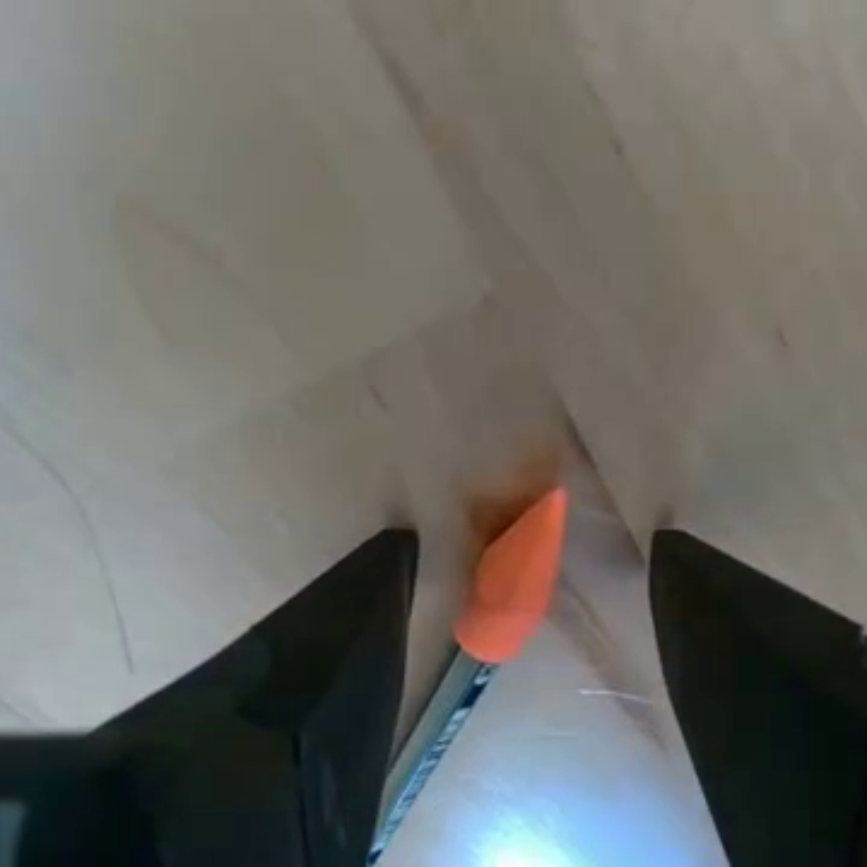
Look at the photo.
If the end effector should aim straight at the orange-tipped pen located at x=511, y=579, what in-plane move is needed?
=> 0.3 centimetres to the left and 0.1 centimetres down to line up with the orange-tipped pen located at x=511, y=579.
Give me the range from the camera to the orange-tipped pen located at x=511, y=579.
=> It's 10.8 centimetres away.
